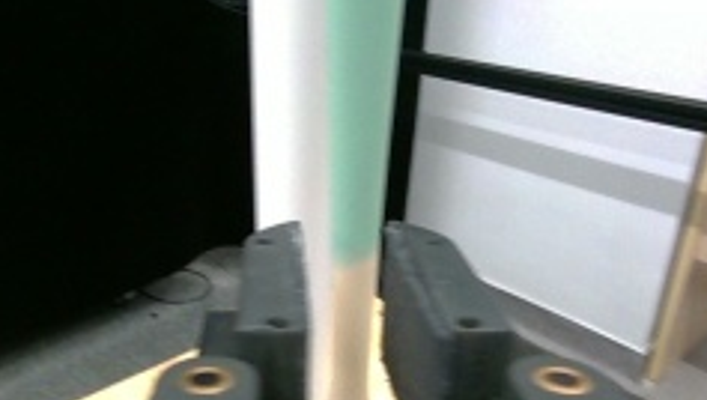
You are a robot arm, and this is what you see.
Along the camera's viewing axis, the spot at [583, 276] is 159cm out.
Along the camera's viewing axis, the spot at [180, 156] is 160cm out.
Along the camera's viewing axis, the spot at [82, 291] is 151cm out.
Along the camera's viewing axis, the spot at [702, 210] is 140cm out.
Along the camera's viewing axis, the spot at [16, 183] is 132cm out.
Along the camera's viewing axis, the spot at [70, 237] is 144cm out.
